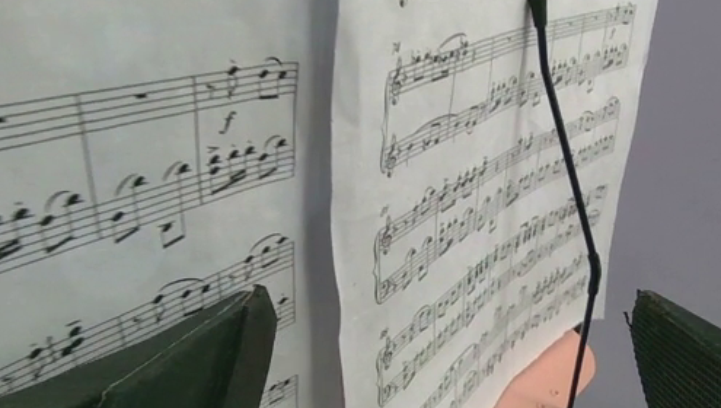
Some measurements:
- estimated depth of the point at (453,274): 22.0 cm.
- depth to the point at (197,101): 12.8 cm.
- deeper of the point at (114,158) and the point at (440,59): The point at (440,59).
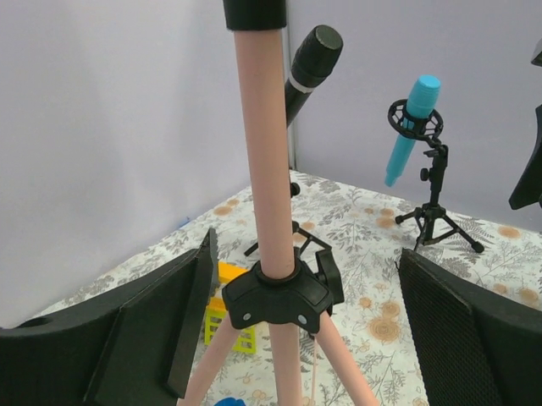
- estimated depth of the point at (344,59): 83.3 cm.
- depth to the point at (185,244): 73.3 cm.
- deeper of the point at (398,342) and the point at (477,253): The point at (477,253).
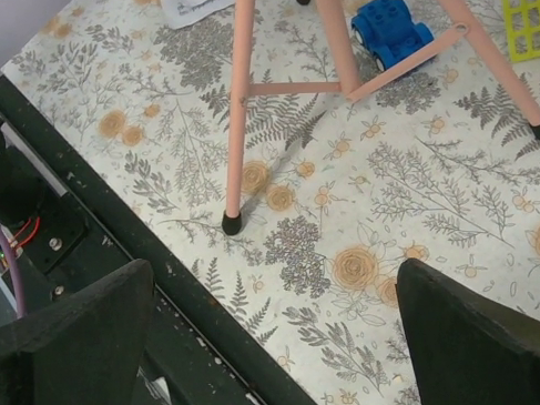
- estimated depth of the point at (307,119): 51.5 cm.
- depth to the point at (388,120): 48.3 cm.
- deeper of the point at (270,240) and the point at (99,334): The point at (270,240).
